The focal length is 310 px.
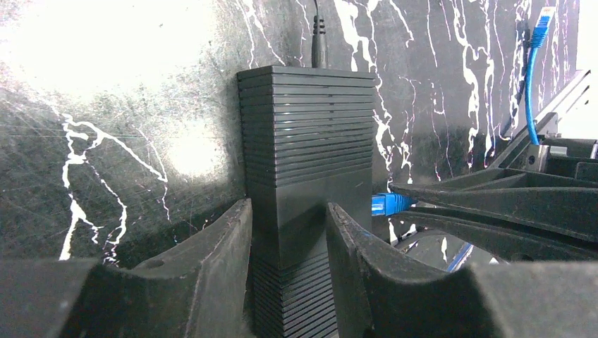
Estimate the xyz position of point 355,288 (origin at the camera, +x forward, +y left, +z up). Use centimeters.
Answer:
(7.4, -1.5, -2.8)

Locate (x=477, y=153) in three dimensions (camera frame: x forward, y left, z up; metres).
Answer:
(0.312, -0.189, 0.019)

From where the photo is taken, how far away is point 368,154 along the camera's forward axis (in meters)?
0.17

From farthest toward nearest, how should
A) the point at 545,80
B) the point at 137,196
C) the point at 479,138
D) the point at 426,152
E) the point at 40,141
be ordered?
the point at 545,80 → the point at 479,138 → the point at 426,152 → the point at 137,196 → the point at 40,141

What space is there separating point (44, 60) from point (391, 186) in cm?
18.6

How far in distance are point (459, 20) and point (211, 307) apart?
0.961 feet

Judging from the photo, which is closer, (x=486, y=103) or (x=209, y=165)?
(x=209, y=165)

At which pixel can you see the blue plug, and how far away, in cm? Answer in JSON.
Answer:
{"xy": [392, 203], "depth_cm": 18.9}

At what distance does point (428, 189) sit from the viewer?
188mm

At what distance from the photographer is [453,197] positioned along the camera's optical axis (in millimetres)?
173

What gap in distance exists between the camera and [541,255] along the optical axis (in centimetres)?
14.3

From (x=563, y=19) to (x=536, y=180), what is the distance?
417 mm

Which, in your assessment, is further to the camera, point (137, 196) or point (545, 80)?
point (545, 80)

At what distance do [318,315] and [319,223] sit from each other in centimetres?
4.7

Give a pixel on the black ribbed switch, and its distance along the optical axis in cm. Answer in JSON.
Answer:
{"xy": [307, 134], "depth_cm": 13.8}

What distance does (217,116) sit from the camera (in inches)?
5.41

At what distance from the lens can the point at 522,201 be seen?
14.9 cm

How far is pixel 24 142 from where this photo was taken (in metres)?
0.10

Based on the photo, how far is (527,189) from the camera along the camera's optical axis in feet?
0.48
